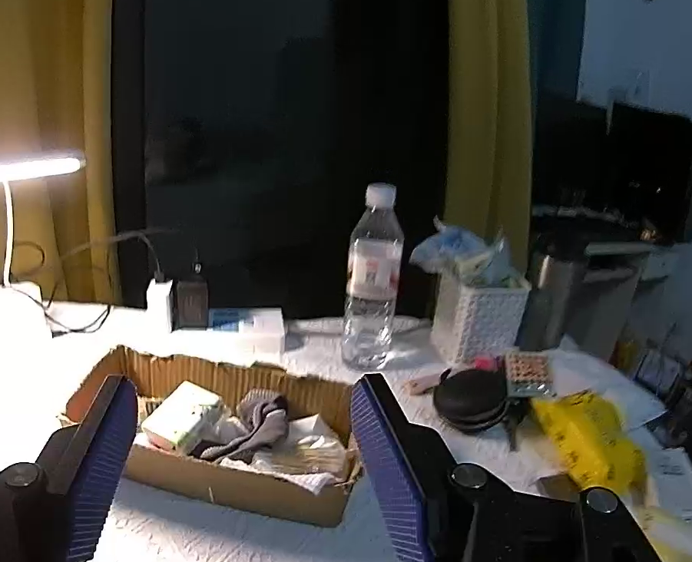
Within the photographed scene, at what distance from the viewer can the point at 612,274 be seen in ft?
4.711

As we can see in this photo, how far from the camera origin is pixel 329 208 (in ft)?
3.580

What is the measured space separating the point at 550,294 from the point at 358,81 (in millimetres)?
673

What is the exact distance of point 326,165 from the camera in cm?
105.3

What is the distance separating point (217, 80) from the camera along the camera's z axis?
0.871 m

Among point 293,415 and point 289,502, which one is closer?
point 289,502

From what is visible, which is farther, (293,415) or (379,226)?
(379,226)

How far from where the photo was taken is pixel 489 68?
97.4 centimetres

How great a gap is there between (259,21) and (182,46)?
174mm

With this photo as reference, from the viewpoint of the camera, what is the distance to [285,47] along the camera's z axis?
915 mm

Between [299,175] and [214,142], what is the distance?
0.206m

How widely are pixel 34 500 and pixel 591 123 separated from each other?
1876mm

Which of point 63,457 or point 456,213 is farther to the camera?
point 456,213

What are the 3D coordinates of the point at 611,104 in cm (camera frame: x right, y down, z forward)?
(114.3, -68.8, 164.7)

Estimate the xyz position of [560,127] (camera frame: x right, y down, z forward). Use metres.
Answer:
(0.772, -0.511, 1.475)

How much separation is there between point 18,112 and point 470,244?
663 mm

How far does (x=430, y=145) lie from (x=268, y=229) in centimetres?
45.3

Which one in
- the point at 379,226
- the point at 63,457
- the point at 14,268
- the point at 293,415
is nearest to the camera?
the point at 63,457

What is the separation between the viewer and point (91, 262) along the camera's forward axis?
28.38 inches

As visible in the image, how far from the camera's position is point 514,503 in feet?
0.257

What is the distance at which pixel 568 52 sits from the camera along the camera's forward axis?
4.571 feet

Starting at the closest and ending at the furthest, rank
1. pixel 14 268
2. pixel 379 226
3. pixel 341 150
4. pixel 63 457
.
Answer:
pixel 63 457, pixel 379 226, pixel 14 268, pixel 341 150

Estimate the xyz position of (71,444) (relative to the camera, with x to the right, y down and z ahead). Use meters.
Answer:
(-0.055, 0.035, 0.081)
